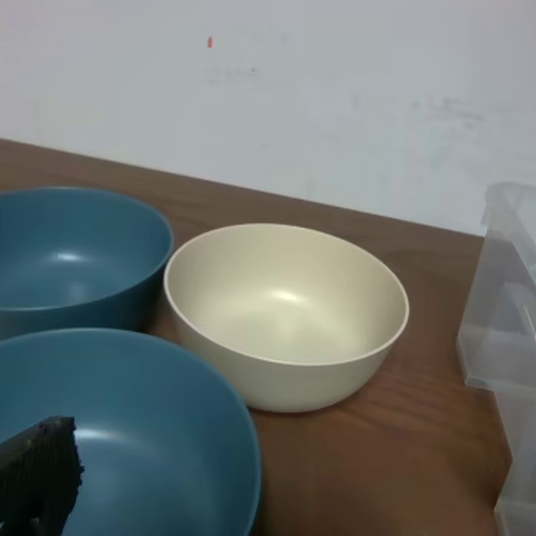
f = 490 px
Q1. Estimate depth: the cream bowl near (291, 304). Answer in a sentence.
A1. The cream bowl near (291, 304) is at a depth of 41.3 cm.

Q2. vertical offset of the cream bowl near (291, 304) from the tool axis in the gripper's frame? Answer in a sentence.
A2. The up/down move of the end effector in its own frame that lines it up with the cream bowl near (291, 304) is 13.7 cm down.

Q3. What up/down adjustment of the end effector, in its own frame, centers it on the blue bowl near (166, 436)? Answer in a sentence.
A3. The up/down offset of the blue bowl near (166, 436) from the tool axis, in the gripper's own frame, is 12.7 cm down.

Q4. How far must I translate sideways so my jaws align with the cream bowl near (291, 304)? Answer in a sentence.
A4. The left/right gap between the gripper fingers and the cream bowl near (291, 304) measures 0.8 cm left.

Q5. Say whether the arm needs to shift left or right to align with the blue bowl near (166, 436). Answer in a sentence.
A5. Compared with the jaws, the blue bowl near (166, 436) is off to the left.

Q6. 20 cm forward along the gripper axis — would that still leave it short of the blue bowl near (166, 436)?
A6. No.

